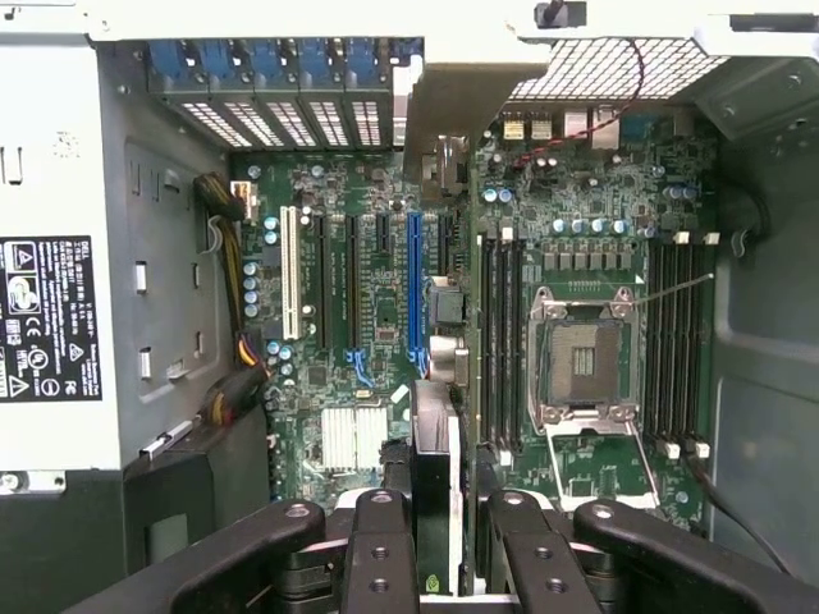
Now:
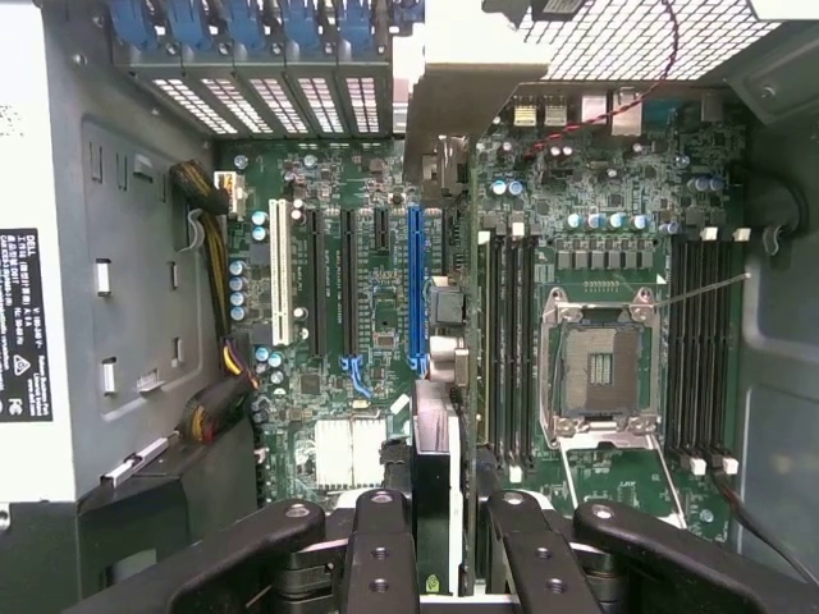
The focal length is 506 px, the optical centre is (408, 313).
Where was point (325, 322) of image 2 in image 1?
[331, 319]
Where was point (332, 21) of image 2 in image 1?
[340, 53]
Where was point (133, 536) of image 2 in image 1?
[167, 502]
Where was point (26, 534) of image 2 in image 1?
[79, 496]
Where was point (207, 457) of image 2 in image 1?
[228, 438]
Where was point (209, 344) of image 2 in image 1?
[225, 338]
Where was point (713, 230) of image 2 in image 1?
[685, 235]
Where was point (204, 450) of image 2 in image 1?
[224, 432]
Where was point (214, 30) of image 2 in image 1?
[237, 61]
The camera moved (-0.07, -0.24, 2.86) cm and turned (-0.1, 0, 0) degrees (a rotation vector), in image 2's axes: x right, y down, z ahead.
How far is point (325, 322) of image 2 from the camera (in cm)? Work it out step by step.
In image 1: (331, 319)
Lens distortion: small
Corrected for the turn = (331, 319) rotated by (0.1, 0, 0) degrees = (331, 318)
Shift in x = 331 - 325 = 6 px, too small to triangulate
Estimated depth ≈ 30.9 cm
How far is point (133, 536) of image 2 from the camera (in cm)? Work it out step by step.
In image 1: (167, 502)
Lens distortion: small
Corrected for the turn = (167, 502) rotated by (0.1, 0, 0) degrees = (167, 501)
Shift in y = 501 - 536 = -35 px
Pixels from centre = 501 - 313 = 188 px
Depth = (focal length * move down - pixels from centre * move ahead) / shift = (506 * (-0.24) - 188 * 2.86) / (-35) = (-121.44 - 537.68) / (-35) = -659.12 / (-35) = 18.8 cm
